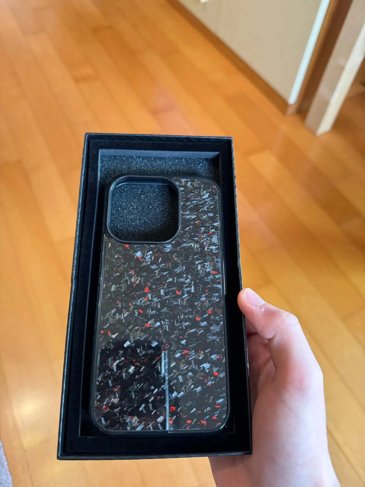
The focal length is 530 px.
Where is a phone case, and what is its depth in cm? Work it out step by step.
Position in the image: (163, 325)
Endpoints: (147, 430), (186, 177)
Apparent size = √((186 - 147)² + (430 - 177)²) = 256 px
Physical size ≈ 14.6 cm
Depth = focal length · physical size / apparent size = 530 · 14.6 / 256 = 30.2 cm
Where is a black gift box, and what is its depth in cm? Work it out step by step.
Position in the image: (87, 284)
Endpoints: (142, 457), (152, 136)
Apparent size = √((152 - 142)² + (457 - 136)²) = 321 px
Physical size ≈ 18.8 cm
Depth = focal length · physical size / apparent size = 530 · 18.8 / 321 = 31.0 cm
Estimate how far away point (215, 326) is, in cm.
30.2
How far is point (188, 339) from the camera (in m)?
0.30
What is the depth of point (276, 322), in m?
0.32
